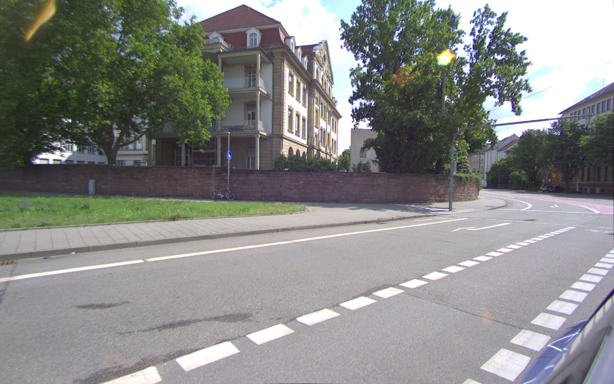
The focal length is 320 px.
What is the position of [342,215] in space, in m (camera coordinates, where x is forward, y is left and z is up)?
(14.95, -1.87, -1.21)

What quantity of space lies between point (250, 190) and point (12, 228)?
14.8 metres

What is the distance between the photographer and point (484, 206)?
76.7 ft

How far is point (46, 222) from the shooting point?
925 cm

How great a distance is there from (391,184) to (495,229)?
43.9 ft

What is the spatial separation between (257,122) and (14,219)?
2408 cm

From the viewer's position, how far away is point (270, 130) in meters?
35.3

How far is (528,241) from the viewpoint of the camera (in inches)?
347

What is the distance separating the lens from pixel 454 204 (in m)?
25.0

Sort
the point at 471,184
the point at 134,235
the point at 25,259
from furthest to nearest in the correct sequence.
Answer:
the point at 471,184 → the point at 134,235 → the point at 25,259

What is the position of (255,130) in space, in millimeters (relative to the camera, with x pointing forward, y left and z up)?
(32384, 4851, 5700)

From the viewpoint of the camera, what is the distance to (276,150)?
3502 centimetres

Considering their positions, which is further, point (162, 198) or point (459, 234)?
point (162, 198)

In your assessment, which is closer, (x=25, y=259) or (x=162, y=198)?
(x=25, y=259)

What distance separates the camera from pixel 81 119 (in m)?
23.4

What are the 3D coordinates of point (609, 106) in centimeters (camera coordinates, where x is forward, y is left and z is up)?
(6295, -6073, 1559)

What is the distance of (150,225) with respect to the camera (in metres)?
10.2

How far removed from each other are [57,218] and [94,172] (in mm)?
18084

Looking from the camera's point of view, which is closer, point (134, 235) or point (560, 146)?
point (134, 235)

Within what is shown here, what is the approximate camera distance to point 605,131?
178 feet

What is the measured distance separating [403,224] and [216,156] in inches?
992

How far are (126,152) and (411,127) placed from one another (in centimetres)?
6357

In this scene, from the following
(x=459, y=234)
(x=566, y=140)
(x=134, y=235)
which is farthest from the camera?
(x=566, y=140)
